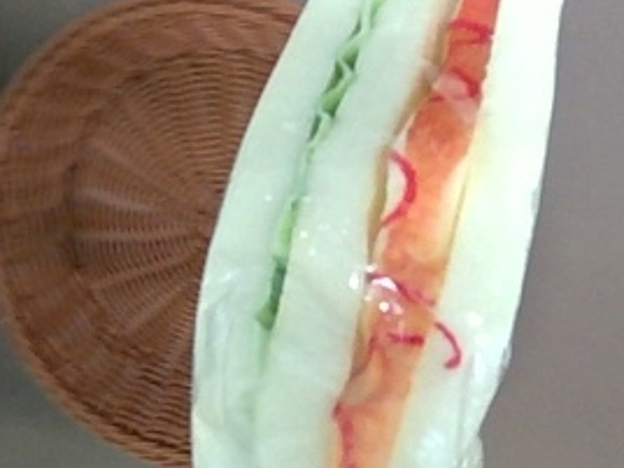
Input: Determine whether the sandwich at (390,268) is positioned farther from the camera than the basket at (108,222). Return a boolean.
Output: false
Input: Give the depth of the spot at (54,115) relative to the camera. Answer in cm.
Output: 55.6 cm
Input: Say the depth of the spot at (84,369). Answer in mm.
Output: 595 mm
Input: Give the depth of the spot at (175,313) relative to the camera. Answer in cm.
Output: 60.1 cm
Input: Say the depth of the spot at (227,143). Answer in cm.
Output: 56.4 cm
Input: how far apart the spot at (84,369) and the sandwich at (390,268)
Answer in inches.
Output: 19.5 in
